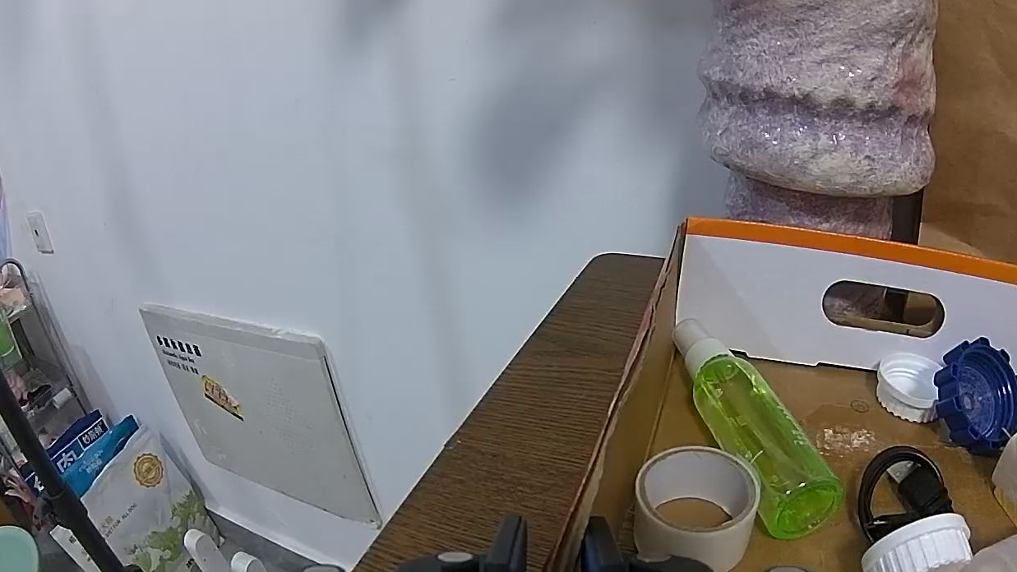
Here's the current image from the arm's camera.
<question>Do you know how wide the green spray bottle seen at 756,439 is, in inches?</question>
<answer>1.3 in.</answer>
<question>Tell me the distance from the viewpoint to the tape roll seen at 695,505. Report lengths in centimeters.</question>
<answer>23.1 cm.</answer>
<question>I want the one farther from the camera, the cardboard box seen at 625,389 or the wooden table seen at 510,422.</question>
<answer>The wooden table.</answer>
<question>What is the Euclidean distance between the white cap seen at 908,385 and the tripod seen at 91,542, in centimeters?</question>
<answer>70.3 cm.</answer>
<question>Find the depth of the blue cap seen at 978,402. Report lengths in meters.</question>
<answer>0.242 m.</answer>
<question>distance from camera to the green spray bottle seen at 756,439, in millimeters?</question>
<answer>240 mm.</answer>
